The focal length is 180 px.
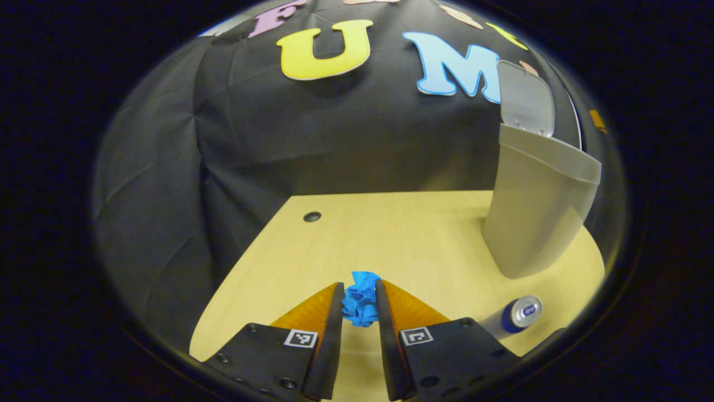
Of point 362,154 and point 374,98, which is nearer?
point 374,98

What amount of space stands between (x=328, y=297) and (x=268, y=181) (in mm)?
609

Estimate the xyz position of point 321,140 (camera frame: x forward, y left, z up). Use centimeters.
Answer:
(44.8, 9.9, 20.3)

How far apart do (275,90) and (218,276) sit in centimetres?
93.8

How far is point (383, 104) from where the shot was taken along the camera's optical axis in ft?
1.159

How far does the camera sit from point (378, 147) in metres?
0.435

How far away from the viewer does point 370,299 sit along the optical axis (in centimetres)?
11.5

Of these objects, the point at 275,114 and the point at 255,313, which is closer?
the point at 255,313

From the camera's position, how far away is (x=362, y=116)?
1.248 feet

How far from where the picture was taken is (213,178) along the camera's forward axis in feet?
1.847

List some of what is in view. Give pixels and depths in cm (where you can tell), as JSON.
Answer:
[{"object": "blue crumpled paper", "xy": [359, 305], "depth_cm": 10.9}, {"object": "pop can", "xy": [510, 319]}, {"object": "grey garbage bin", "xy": [535, 218]}, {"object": "wooden desktop", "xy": [401, 240]}]

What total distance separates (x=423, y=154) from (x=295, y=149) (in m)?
0.364

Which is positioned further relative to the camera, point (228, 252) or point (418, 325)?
point (228, 252)

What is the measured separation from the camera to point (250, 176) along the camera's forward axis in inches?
23.15

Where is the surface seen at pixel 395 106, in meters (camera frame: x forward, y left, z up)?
(0.353, -0.090, 0.267)

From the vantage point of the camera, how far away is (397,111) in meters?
0.364

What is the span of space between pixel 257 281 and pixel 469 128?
658mm

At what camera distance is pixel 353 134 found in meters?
0.415
